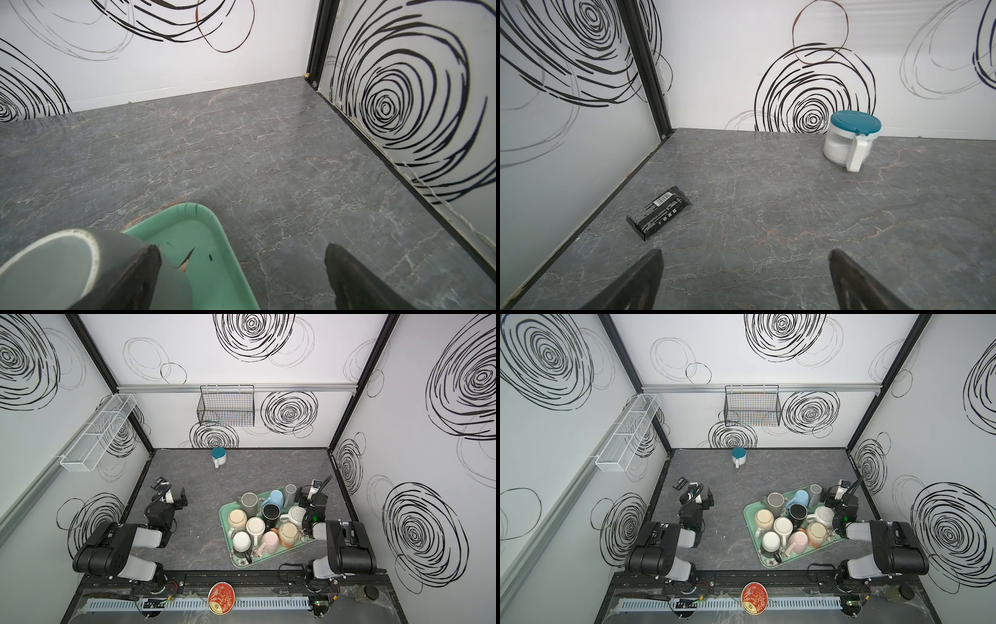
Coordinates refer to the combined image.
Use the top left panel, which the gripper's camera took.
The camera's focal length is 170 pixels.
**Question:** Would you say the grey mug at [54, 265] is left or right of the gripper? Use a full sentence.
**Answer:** Aligning the TCP with the grey mug at [54, 265] requires a shift to the left.

